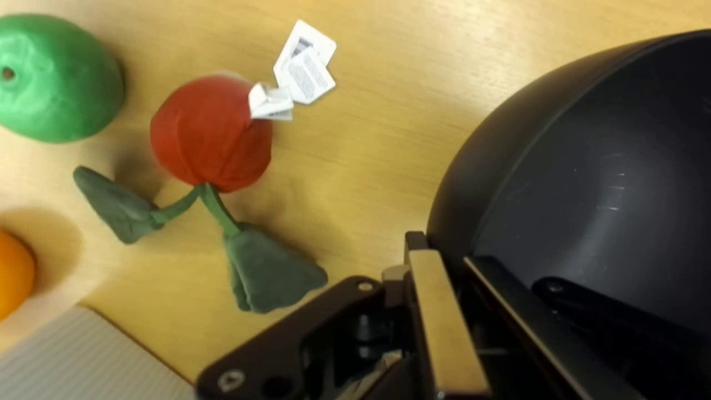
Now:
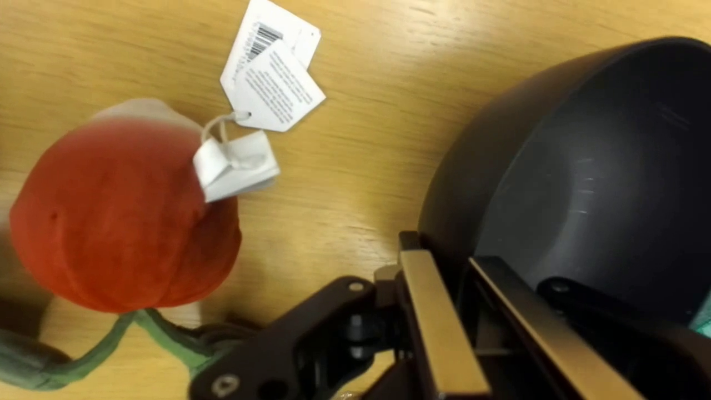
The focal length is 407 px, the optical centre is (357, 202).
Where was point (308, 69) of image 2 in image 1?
[326, 66]
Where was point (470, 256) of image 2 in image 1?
on the gripper
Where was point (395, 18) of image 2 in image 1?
[384, 39]
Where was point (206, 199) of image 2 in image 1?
[251, 116]
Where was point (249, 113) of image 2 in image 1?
[286, 87]
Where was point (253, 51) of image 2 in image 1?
[294, 52]
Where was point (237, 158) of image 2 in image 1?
[271, 96]
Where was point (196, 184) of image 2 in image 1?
[248, 108]
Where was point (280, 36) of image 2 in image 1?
[311, 45]
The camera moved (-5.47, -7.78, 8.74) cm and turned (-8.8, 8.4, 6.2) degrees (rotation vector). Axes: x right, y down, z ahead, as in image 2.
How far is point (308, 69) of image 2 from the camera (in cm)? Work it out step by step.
In image 1: (326, 66)
Lens distortion: small
Corrected for the turn = (326, 66) rotated by (8.8, -8.4, -6.2) degrees = (241, -4)
Disparity in y = -4 - 69 = -73 px
Pixels from centre = -4 - 202 = -206 px
Depth = (focal length × move down - pixels from centre × move ahead) / disparity = (407 × (-7.78) - (-206) × 8.74) / (-73) = (-3166.46 - (-1800.44)) / (-73) = -1366.02 / (-73) = 18.7 cm
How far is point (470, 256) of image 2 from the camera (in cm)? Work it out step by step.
In image 1: it moves with the camera, so can't triangulate
Depth ≈ 12.9 cm
